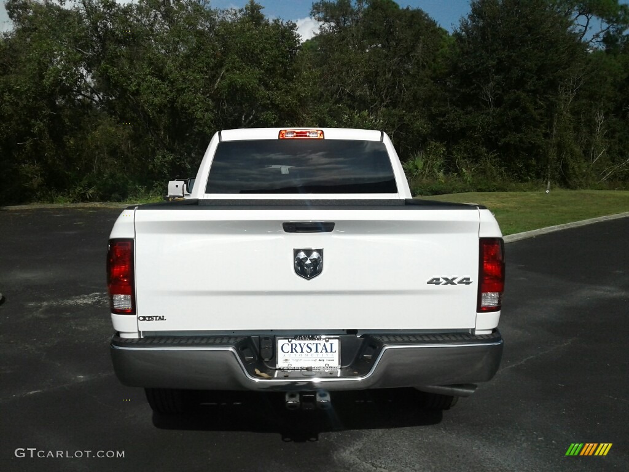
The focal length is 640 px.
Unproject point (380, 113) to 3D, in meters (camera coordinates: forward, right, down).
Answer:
(41.72, 4.31, -8.00)

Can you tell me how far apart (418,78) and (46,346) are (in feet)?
131

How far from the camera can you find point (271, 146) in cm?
543

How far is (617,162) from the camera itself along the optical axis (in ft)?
130

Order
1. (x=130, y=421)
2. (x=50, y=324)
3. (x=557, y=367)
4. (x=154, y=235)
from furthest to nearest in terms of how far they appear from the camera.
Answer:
(x=50, y=324)
(x=557, y=367)
(x=130, y=421)
(x=154, y=235)

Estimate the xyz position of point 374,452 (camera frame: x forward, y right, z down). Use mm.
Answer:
(3842, 360, 1302)

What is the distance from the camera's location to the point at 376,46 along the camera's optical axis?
46.8 metres

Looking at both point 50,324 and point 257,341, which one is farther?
point 50,324

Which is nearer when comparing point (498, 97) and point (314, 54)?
point (498, 97)

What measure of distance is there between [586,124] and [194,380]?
40321mm

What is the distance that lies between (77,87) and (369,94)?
2136 cm

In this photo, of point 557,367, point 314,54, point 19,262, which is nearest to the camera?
point 557,367

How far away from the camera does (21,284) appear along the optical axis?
9320 mm

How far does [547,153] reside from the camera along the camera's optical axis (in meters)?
34.3

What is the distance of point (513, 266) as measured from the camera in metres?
10.8

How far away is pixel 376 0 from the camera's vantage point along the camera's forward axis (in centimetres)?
5006

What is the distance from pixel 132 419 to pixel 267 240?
5.97ft

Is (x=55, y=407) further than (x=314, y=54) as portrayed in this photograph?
No

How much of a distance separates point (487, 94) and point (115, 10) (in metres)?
20.9

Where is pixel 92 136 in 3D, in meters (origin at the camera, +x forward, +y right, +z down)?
(30.94, -10.75, -4.80)

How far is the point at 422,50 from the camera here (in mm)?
45406

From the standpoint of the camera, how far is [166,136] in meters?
27.6

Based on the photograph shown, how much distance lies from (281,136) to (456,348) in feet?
8.67
